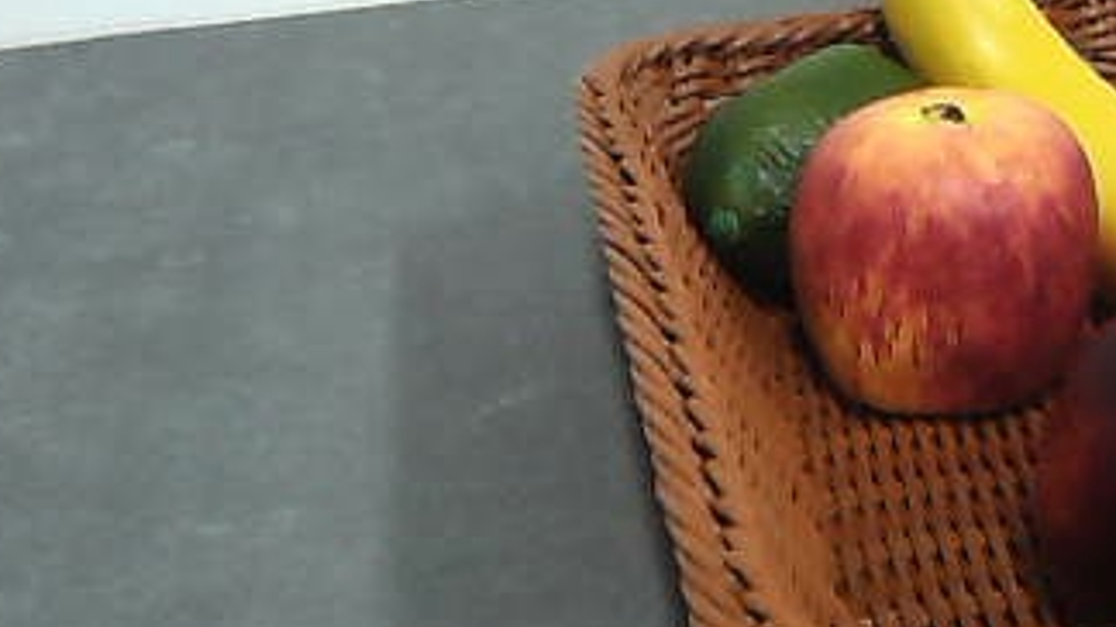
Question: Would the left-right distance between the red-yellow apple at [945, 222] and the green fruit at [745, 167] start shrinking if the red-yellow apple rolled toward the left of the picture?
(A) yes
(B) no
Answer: A

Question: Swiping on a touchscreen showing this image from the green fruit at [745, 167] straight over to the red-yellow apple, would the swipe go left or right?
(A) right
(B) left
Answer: A

